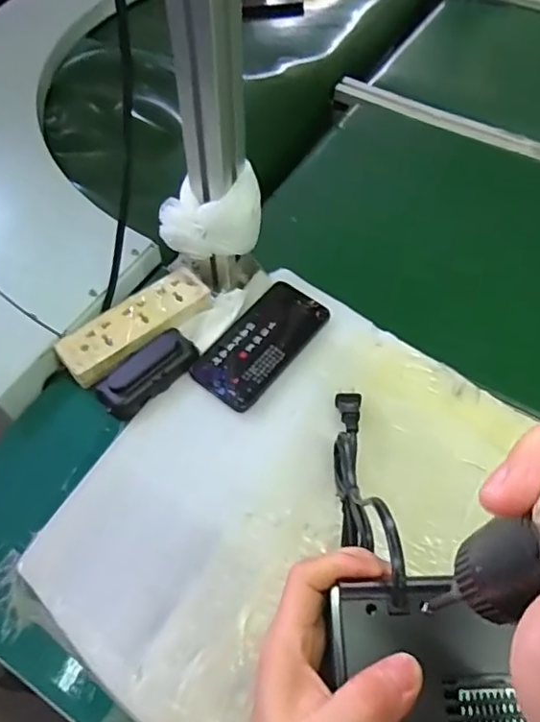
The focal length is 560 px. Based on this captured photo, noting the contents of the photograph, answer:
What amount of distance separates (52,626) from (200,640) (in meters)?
0.122

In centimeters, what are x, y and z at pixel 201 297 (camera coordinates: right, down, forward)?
(-7.5, -7.0, 61.3)

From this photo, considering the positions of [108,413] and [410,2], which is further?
[410,2]

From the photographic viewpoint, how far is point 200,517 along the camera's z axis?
50.8cm

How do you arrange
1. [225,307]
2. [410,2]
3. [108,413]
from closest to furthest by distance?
[108,413] < [225,307] < [410,2]

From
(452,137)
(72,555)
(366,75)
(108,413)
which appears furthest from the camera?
(366,75)

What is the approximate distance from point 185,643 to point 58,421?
9.48 inches

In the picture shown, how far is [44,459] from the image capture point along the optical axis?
21.12 inches

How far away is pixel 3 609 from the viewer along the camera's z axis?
1.535 ft

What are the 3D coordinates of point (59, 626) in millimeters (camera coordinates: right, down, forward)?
(-169, 214, 454)

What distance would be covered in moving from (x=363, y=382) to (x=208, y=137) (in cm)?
27.6

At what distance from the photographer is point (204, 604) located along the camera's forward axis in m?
0.471

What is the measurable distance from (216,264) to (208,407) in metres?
0.160

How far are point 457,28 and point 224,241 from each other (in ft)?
2.596

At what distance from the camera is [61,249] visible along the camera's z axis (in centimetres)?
92.4

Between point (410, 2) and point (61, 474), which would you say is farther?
point (410, 2)

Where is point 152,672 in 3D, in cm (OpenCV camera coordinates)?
(-9.2, 24.3, 44.3)

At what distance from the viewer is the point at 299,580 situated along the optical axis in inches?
11.79

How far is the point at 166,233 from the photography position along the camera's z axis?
1.800ft

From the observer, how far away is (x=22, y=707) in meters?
1.138

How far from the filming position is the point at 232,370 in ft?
1.872

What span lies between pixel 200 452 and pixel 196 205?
9.35 inches

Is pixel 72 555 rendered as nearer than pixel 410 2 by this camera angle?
Yes
